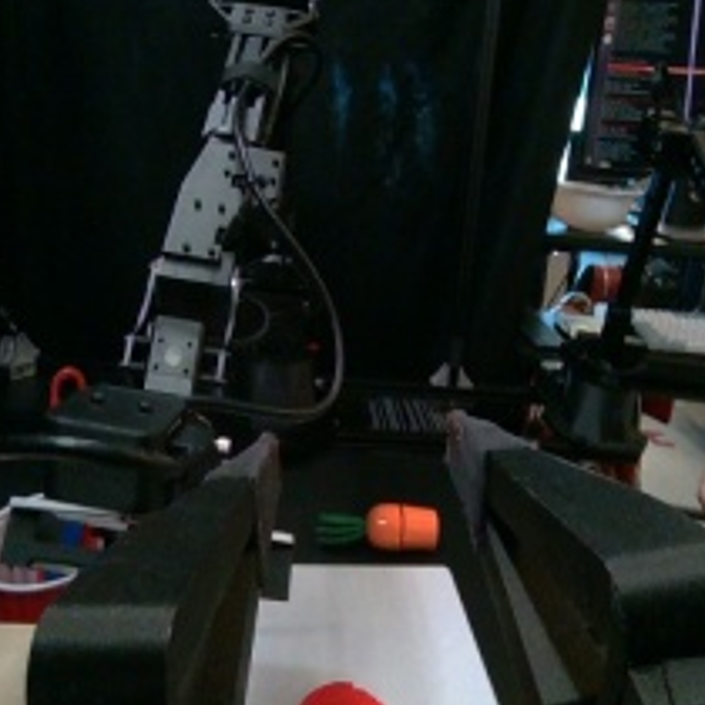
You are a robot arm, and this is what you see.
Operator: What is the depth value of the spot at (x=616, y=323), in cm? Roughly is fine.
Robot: 72
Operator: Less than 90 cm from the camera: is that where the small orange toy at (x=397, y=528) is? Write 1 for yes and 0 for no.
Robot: 1
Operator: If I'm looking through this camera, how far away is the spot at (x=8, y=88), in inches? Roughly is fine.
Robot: 31
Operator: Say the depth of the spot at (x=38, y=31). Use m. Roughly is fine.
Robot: 0.79
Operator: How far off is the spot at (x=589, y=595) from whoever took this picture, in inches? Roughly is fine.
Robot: 3
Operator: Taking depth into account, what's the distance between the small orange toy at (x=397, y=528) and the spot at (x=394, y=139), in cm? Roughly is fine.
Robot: 50
